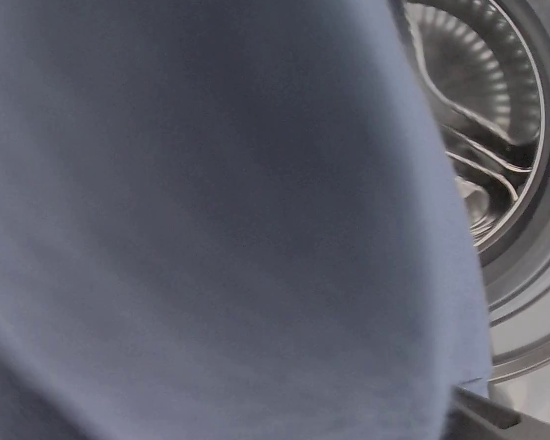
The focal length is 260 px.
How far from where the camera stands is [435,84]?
1.061 feet

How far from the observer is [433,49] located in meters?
0.310

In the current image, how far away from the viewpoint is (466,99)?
319 mm

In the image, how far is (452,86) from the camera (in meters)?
0.320

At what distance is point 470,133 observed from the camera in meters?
0.330

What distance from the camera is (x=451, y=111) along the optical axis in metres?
0.329

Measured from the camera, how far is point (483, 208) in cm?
35.5

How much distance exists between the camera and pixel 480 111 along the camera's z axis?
0.317 metres

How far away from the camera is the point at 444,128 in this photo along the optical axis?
344 millimetres
